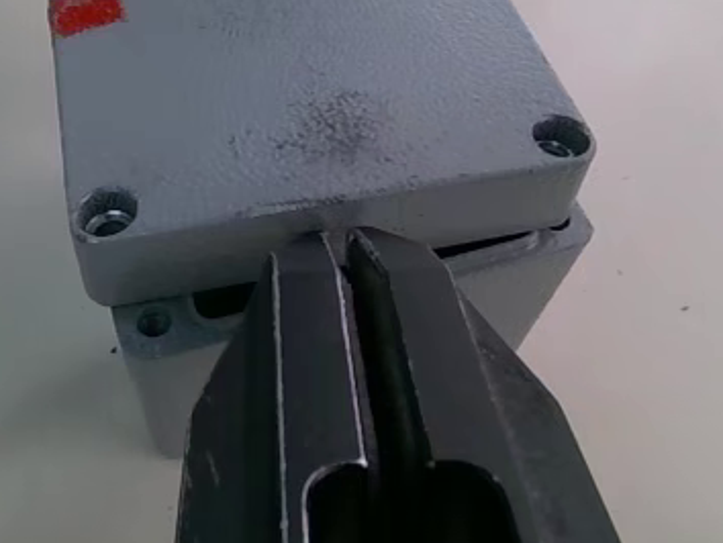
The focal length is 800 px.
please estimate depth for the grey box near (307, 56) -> 11.0 cm.
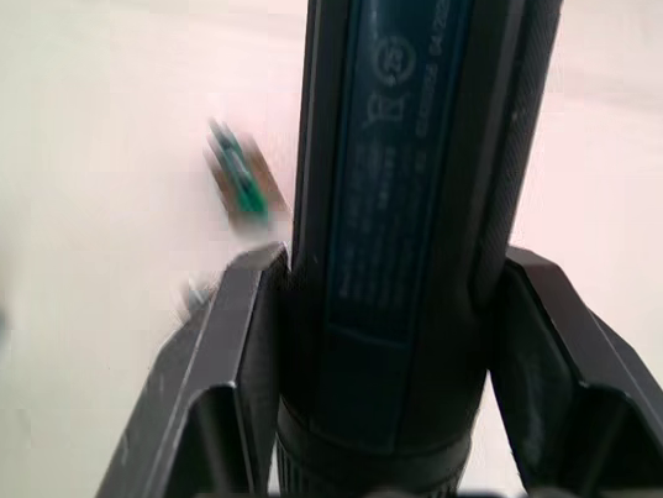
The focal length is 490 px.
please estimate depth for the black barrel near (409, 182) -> 6.3 cm.
